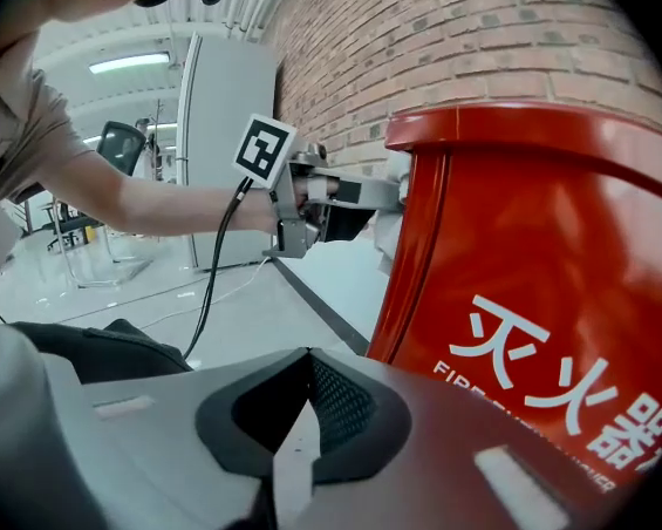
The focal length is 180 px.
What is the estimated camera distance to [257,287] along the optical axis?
2.865ft

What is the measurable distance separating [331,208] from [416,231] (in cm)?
11.4

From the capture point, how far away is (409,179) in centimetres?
11.1

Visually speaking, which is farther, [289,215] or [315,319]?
[315,319]

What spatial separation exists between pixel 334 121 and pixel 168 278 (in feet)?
3.992

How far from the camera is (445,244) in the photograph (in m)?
0.098

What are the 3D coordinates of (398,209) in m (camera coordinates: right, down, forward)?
(0.068, -0.055, 0.168)

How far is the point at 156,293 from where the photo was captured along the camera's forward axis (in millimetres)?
673

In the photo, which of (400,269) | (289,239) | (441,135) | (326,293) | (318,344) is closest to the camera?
(441,135)

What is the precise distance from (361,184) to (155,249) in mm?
2057

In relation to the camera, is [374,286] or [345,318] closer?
[374,286]

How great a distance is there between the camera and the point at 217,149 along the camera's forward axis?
2.500 ft

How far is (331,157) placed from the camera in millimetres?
605

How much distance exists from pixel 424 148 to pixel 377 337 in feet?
0.491

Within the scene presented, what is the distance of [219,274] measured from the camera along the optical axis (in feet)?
3.128

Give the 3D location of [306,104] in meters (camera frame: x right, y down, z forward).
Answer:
(-0.098, -0.762, 0.664)

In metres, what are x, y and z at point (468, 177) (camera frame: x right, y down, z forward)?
(0.076, -0.047, 0.080)

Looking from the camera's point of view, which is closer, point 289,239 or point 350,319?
point 289,239

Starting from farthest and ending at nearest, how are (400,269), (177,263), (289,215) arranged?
(177,263) > (289,215) > (400,269)

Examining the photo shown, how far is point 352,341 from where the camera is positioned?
55.8 cm

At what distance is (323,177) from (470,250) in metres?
0.138

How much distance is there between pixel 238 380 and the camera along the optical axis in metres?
0.058

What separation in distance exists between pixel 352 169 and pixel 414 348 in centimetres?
54.9
